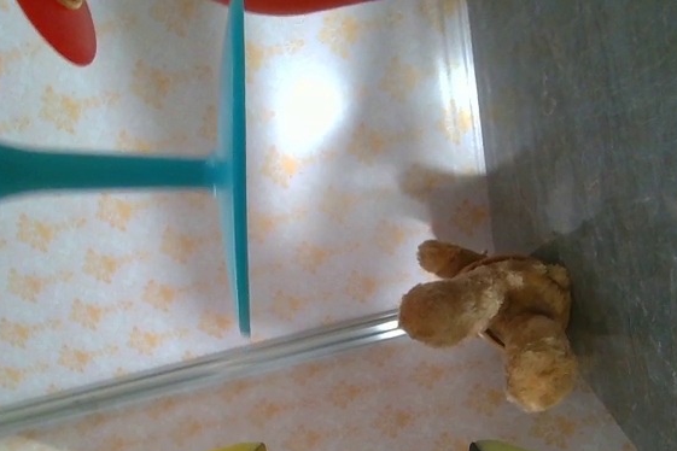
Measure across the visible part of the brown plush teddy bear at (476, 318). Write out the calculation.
Physical span ≈ 14.8 cm
Edge pixels: (403, 297), (570, 346)
Span in the image = √((570 - 403)² + (346 - 297)²) = 174 px
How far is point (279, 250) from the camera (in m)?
0.721
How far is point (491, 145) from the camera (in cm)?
61.7
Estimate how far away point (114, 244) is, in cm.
69.6
